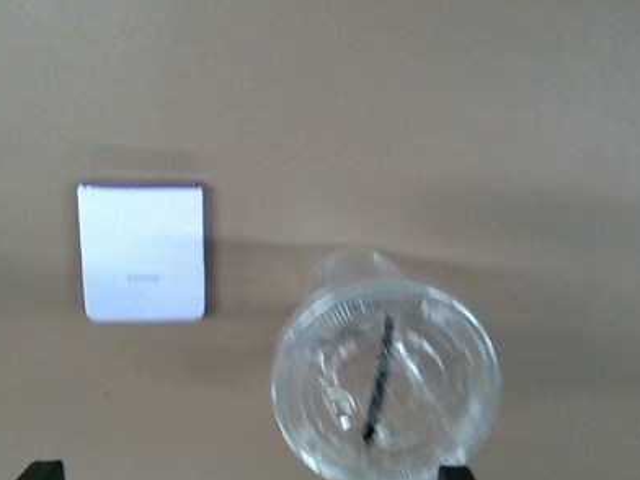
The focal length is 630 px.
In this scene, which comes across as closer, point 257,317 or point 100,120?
point 100,120

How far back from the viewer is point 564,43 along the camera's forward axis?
0.387m

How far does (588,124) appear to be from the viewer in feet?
1.309

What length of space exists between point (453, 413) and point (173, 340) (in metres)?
0.205

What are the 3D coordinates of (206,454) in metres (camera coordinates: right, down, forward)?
(-0.079, 0.150, 0.435)

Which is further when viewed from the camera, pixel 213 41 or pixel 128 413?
pixel 128 413

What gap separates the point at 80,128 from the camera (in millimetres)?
382

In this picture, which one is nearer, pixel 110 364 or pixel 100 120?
pixel 100 120

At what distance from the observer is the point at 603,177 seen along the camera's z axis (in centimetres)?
40.7

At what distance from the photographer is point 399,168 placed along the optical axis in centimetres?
39.8

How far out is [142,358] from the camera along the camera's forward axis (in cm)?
41.7

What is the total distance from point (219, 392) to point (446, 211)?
193 mm

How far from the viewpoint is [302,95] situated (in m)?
0.385

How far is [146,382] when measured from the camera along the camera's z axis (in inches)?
16.58

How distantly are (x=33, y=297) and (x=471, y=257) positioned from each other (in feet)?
0.938

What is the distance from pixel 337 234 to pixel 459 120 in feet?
0.340

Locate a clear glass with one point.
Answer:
[382,381]

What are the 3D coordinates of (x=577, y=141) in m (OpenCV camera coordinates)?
(0.161, -0.062, 0.401)
